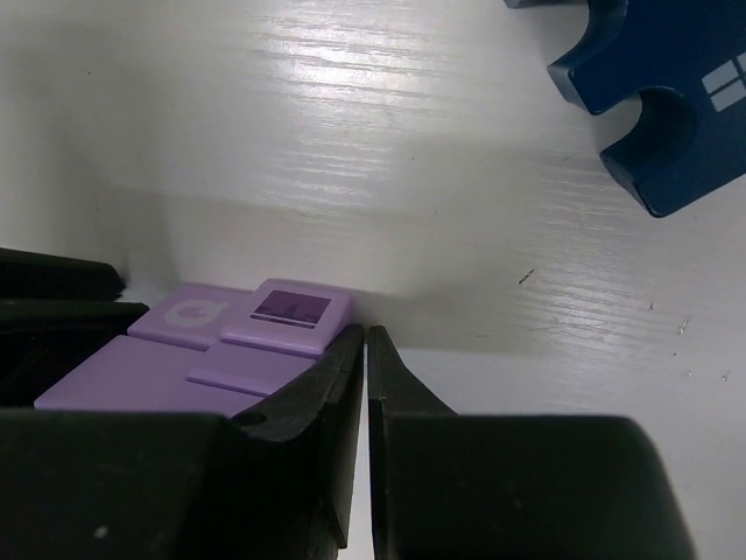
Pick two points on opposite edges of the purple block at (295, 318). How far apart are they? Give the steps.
True size: about 3.1 cm
Edge pixels: (240, 308), (343, 327)
Size in the image = sqrt((343 - 240)^2 + (327 - 308)^2) = 105 px
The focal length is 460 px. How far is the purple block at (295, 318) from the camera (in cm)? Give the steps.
Depth = focal length * true size / size in the image = 460 * 3.1 / 105 = 13.6 cm
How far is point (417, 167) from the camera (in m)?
0.125
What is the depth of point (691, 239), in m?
0.120
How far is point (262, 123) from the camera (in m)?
0.127
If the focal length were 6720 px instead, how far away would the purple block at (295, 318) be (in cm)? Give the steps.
Depth = focal length * true size / size in the image = 6720 * 3.1 / 105 = 198.4 cm
